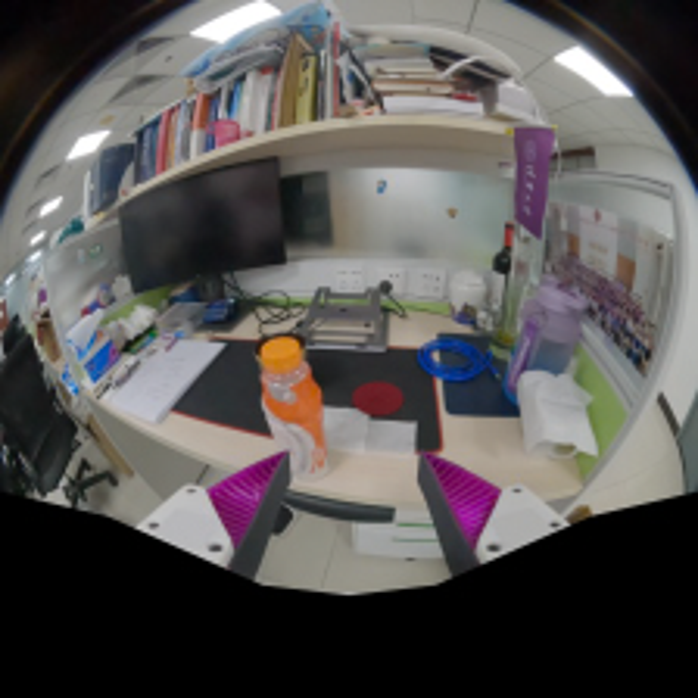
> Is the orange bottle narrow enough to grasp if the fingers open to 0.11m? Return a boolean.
true
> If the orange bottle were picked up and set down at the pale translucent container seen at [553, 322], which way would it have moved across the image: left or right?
right
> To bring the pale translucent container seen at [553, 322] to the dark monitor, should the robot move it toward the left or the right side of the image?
left
